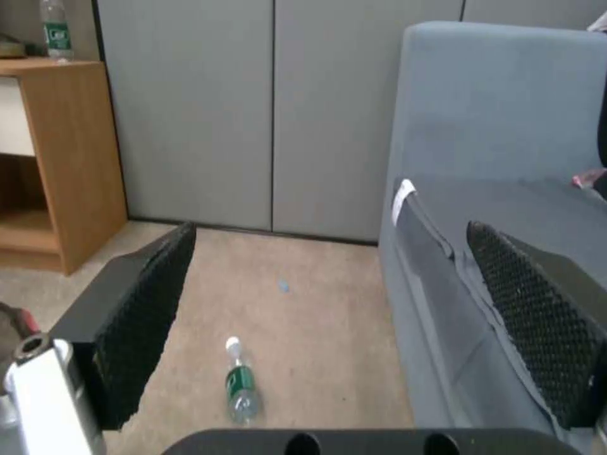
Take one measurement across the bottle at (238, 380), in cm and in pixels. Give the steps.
True size ~ 5.4 cm
Edge pixels: (225, 382), (253, 378)
Apparent size = sqrt((253 - 225)**2 + (382 - 378)**2) = 28 px
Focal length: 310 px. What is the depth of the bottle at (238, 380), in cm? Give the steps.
Depth = focal length * true size / apparent size = 310 * 5.4 / 28 = 59.8 cm
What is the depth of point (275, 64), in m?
0.982
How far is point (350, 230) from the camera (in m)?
1.155
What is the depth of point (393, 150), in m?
0.924
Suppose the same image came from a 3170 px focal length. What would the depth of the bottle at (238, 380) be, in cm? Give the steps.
Depth = focal length * true size / apparent size = 3170 * 5.4 / 28 = 611.4 cm
